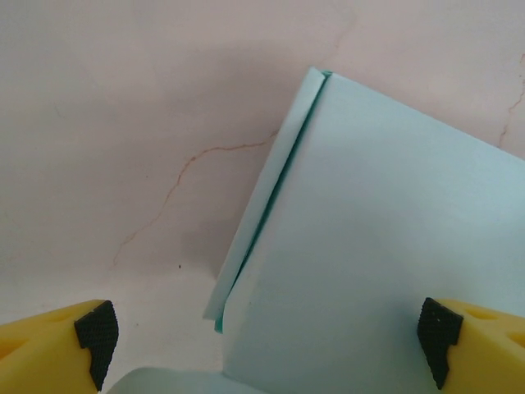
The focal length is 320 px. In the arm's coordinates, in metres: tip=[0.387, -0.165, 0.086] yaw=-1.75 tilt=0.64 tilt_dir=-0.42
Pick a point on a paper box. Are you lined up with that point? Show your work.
Paper box: pixel (369, 247)
Spot straight below the gripper: (266, 315)
Error right in the picture ≈ 0.033 m
Error up in the picture ≈ 0.020 m
Picture right, in the arm's axes = (cos(yaw), sin(yaw)) = (cos(-1.75), sin(-1.75)) = (-0.178, -0.984)
Picture up, in the arm's axes = (-sin(yaw), cos(yaw)) = (0.984, -0.178)
Move = error right * picture right + error up * picture up = 0.033 * (-0.178, -0.984) + 0.020 * (0.984, -0.178) = (0.014, -0.036) m
Goal = tip + move = (0.387, -0.165) + (0.014, -0.036) = (0.401, -0.201) m
Distance to move = sqrt(0.014^2 + (-0.036)^2) = 0.039 m
Lined up (within 0.02 m)? 0.039 >= 0.02, so no
